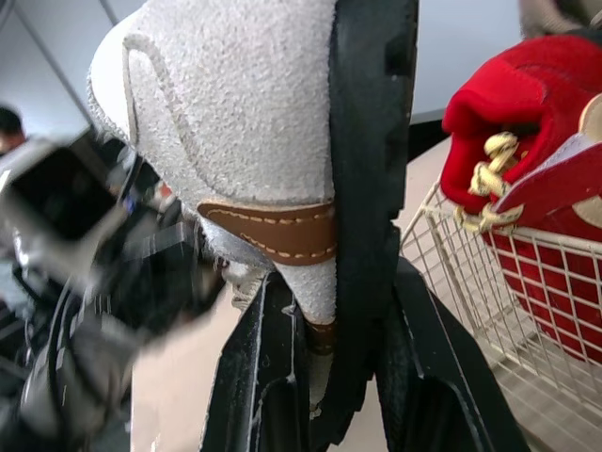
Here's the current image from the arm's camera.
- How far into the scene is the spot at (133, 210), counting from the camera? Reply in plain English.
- Seen from the camera, the spot at (133, 210) lies at a depth of 19.3 cm.
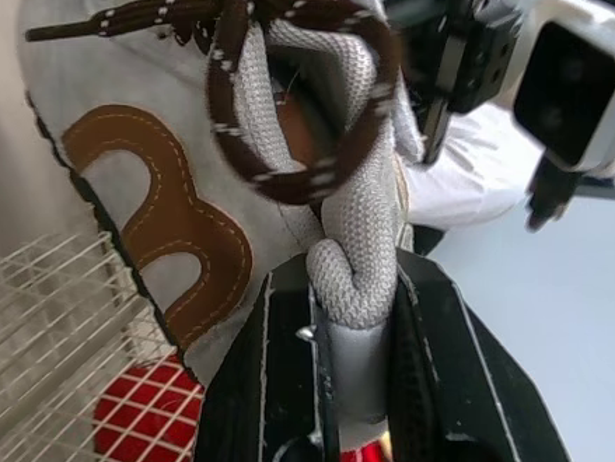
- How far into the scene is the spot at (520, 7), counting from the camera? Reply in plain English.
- Seen from the camera, the spot at (520, 7) lies at a depth of 19.5 cm.
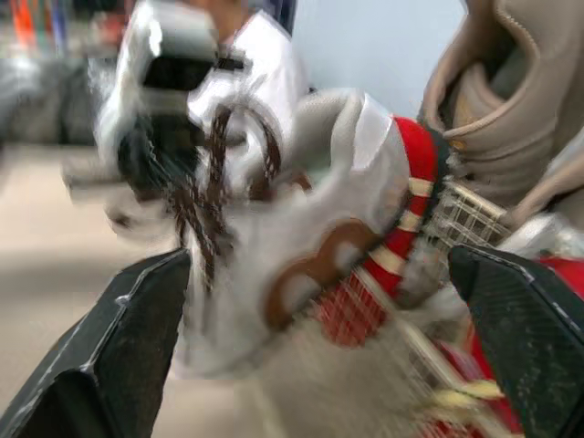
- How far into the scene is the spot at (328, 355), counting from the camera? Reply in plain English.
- Seen from the camera, the spot at (328, 355) lies at a depth of 30.3 cm.
